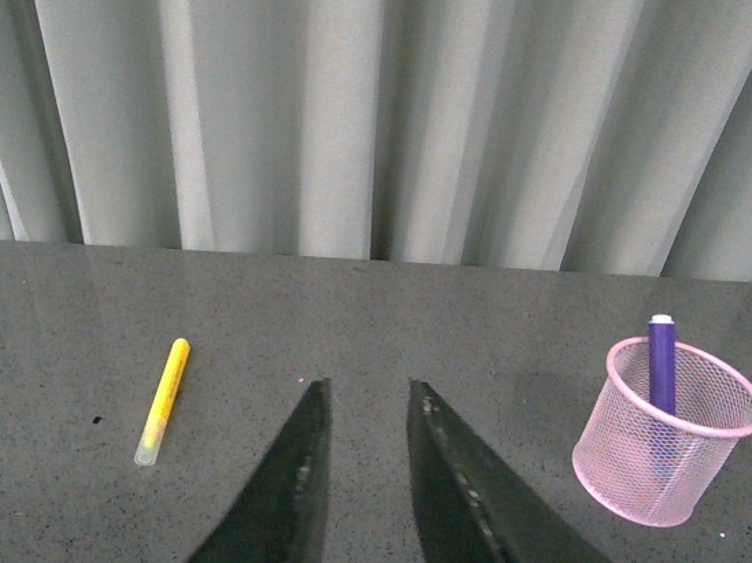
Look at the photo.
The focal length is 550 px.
the purple pen at pixel x=662, y=329 side relative to gripper (left/right): right
forward gap from the jaw tips along the gripper's pointing direction to the purple pen at pixel x=662, y=329: 23 cm
